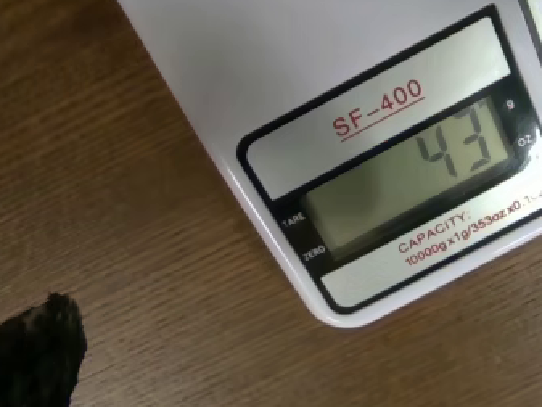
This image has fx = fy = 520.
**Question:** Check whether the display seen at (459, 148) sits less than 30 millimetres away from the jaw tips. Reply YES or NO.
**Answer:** NO

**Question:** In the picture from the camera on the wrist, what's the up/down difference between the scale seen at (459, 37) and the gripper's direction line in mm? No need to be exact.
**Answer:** up by 43 millimetres

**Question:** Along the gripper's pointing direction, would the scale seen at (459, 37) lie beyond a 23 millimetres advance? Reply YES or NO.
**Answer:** YES

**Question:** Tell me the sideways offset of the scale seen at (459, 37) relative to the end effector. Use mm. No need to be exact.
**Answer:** right by 29 millimetres

